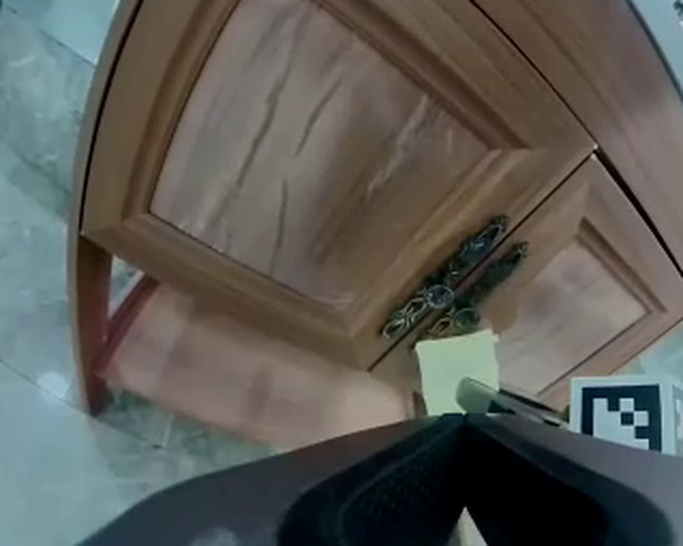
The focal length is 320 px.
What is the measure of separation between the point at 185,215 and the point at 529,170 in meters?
0.241

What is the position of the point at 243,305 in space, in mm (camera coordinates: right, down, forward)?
(-80, 26, 274)

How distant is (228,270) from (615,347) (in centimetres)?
40.5

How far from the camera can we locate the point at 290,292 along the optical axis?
270 mm

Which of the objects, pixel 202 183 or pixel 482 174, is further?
pixel 202 183

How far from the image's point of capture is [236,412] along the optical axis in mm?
502

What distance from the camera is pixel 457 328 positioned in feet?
0.873

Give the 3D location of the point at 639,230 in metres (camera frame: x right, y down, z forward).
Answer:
(0.233, -0.034, 0.185)

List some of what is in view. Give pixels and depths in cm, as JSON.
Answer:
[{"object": "cloth", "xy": [454, 373], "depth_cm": 29.1}, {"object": "wooden cabinet", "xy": [324, 142], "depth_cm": 19.4}]

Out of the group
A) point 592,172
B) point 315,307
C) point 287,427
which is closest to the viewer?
point 592,172

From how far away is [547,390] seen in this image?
0.341 m

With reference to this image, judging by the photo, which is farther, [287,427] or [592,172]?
[287,427]

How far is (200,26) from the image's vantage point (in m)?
0.159

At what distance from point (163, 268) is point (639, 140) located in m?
0.362

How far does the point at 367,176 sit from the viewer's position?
0.203 metres

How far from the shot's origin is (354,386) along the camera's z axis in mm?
601

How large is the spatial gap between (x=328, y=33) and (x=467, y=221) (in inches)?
5.64

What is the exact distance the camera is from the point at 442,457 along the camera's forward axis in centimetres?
8.8
